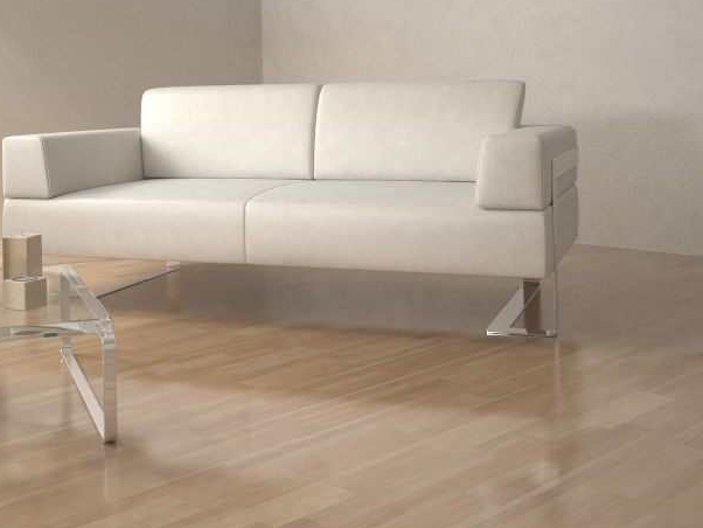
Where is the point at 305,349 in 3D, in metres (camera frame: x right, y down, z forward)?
(-0.13, 0.23, 2.87)

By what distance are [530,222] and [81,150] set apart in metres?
1.57

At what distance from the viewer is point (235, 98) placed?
3.75 meters

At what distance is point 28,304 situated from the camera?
2.17 metres

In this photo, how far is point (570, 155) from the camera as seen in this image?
11.0 feet

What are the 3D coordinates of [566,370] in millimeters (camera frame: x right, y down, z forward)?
(532, 257, 2658)

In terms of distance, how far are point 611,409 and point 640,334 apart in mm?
739

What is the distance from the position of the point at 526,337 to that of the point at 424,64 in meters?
2.53

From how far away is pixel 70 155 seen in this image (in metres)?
3.40

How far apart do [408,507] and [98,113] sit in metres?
3.89

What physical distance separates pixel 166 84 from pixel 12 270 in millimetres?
3397

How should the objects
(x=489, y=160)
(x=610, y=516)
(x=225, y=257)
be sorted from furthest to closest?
(x=225, y=257), (x=489, y=160), (x=610, y=516)

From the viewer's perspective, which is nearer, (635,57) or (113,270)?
(113,270)

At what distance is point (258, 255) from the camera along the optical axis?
3.09m

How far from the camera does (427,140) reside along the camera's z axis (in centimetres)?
350

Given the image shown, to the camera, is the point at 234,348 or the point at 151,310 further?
the point at 151,310

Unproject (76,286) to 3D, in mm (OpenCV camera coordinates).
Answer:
(-655, 54, 2440)

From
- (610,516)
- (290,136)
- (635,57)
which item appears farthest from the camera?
(635,57)

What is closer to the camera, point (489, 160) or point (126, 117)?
point (489, 160)

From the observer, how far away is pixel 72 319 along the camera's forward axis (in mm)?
2088

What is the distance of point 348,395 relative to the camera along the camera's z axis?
8.05 feet

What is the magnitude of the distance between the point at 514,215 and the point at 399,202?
0.33 meters

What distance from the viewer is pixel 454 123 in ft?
11.4
